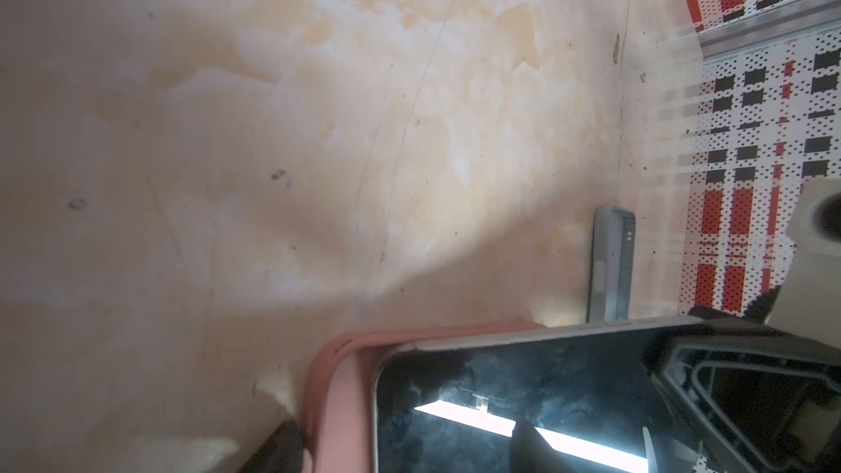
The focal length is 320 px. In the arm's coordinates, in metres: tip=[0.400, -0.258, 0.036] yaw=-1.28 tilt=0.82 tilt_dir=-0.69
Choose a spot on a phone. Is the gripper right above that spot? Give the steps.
Phone: pixel (436, 444)
Where the gripper would land: (372, 421)
Error right in the picture ≈ 0.022 m
Error up in the picture ≈ -0.012 m
Picture right, in the arm's axes = (cos(yaw), sin(yaw)) = (cos(-1.28), sin(-1.28)) = (0.287, -0.958)
Picture up, in the arm's axes = (-sin(yaw), cos(yaw)) = (0.958, 0.287)
Move = error right * picture right + error up * picture up = 0.022 * (0.287, -0.958) + (-0.012) * (0.958, 0.287) = (-0.005, -0.025) m
New position = tip + move = (0.400, -0.258) + (-0.005, -0.025) = (0.395, -0.283) m
Length of the move = sqrt((-0.005)^2 + (-0.025)^2) = 0.025 m
Lined up (within 0.02 m)? 0.025 >= 0.02, so no
